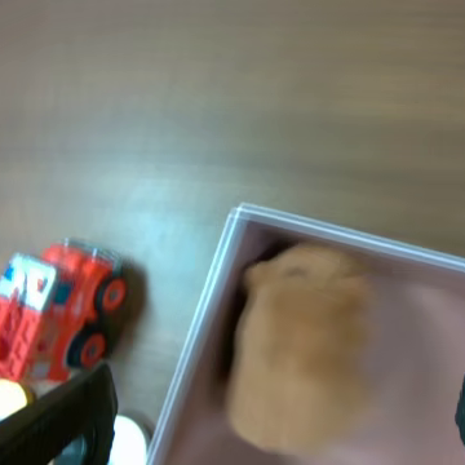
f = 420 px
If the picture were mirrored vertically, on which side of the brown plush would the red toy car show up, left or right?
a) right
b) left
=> b
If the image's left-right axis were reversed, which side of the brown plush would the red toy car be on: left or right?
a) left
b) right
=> b
